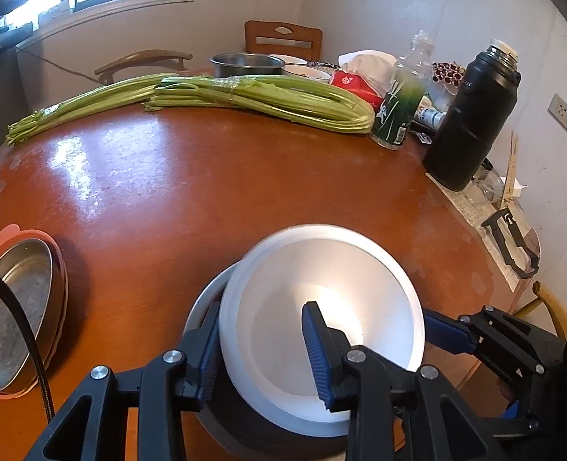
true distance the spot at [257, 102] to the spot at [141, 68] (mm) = 1043
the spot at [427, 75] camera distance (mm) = 293
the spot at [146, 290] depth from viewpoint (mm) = 176
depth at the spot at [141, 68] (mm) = 905
